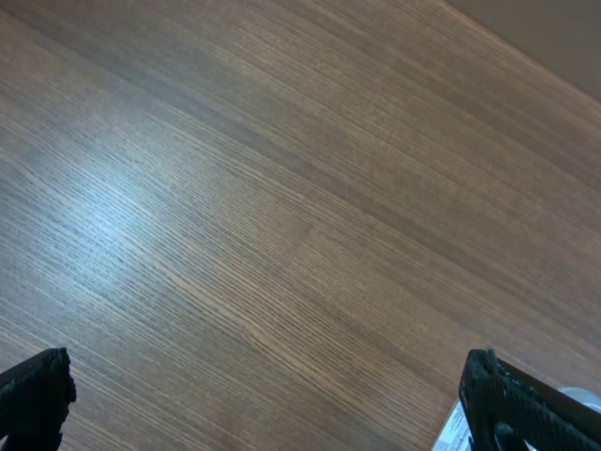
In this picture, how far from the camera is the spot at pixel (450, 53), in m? I'd estimate 0.404m.
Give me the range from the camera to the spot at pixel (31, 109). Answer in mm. The spot at pixel (31, 109) sits about 298mm away.
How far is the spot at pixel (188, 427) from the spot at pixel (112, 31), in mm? Around 318mm, point to point.
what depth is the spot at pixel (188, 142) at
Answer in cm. 31.9cm, roughly.
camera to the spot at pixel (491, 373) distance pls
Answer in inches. Maybe 3.4in.
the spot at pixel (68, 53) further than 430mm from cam no
